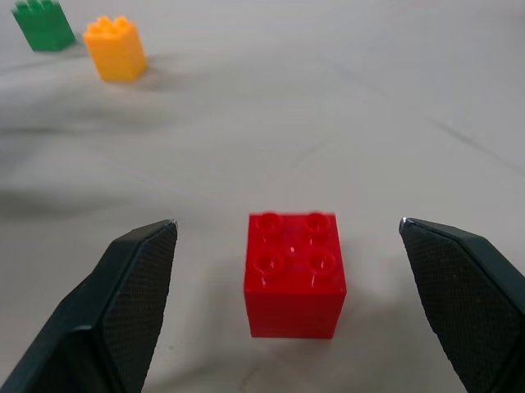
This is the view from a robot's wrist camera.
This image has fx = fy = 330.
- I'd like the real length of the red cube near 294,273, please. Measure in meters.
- 0.045 meters
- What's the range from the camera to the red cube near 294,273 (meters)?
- 0.099 meters
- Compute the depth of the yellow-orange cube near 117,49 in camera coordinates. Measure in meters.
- 0.245 meters
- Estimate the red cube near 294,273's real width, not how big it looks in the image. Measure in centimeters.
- 3.0 centimeters
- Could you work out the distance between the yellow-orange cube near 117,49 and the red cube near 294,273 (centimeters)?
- 23.1 centimeters
